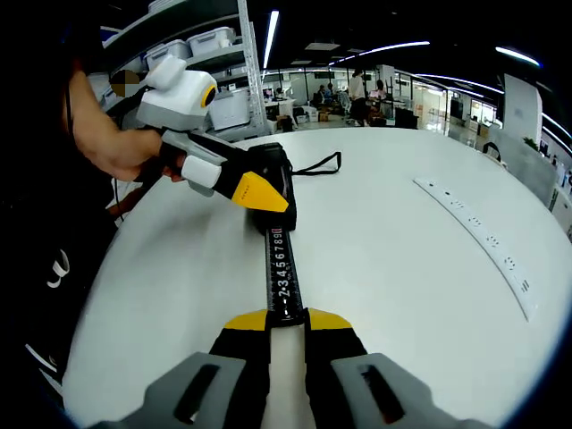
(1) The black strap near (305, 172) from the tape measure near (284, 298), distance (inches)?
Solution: 9 inches
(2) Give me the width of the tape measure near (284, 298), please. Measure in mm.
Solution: 22 millimetres
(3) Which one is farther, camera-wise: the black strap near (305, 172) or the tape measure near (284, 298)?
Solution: the black strap
